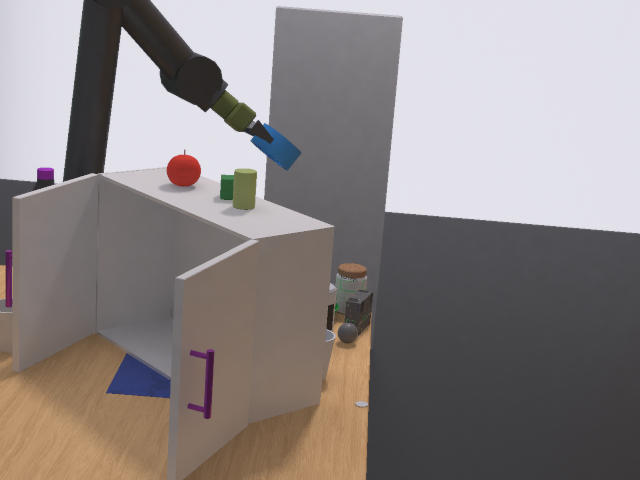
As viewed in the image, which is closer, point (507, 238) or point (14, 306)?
point (14, 306)

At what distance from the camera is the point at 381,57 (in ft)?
13.682

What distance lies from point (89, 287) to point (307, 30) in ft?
7.487

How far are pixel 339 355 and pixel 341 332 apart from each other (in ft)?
0.199

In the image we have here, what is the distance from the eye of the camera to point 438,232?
247.93 inches

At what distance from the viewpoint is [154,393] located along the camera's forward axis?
188.7cm

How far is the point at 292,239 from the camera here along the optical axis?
1.761 meters

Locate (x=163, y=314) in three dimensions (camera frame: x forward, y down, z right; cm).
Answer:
(221.8, 14.7, -30.9)

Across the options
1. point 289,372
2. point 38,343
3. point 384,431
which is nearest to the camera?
point 289,372

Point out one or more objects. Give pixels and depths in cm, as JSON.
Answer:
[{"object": "cylinder", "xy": [244, 188], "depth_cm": 186.4}]

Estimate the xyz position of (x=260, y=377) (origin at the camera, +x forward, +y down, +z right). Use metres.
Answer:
(1.793, 0.220, -0.095)

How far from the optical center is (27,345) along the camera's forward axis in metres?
1.931

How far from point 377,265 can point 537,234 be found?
2.273m

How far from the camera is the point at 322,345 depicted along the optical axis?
186.6 cm

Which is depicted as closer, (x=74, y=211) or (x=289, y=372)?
(x=289, y=372)

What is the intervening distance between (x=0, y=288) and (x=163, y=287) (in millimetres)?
382

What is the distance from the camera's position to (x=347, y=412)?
6.143 ft

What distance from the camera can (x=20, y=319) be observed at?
189.9 centimetres
